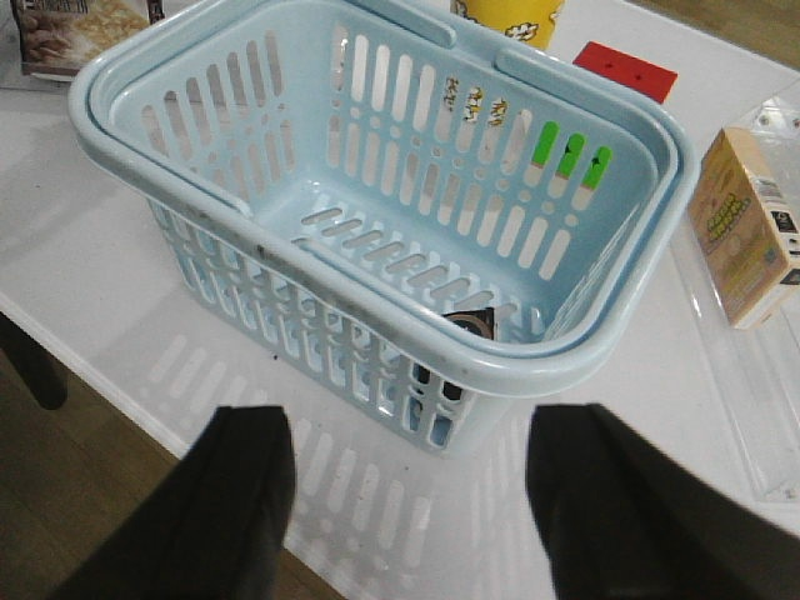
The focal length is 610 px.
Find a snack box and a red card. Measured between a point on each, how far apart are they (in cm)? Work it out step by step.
Snack box: at (744, 225), depth ≈ 49.2 cm
Red card: at (625, 69), depth ≈ 56.2 cm
Difference in the image plane ≈ 16.3 cm
Depth difference = 56.2 − 49.2 = 7.0 cm
Straight-line distance = √(difference in the image plane² + depth difference²) = √(16.3² + 7.0²) = 17.7 cm
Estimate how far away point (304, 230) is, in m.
0.520
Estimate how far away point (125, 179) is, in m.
0.318
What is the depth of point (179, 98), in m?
0.383
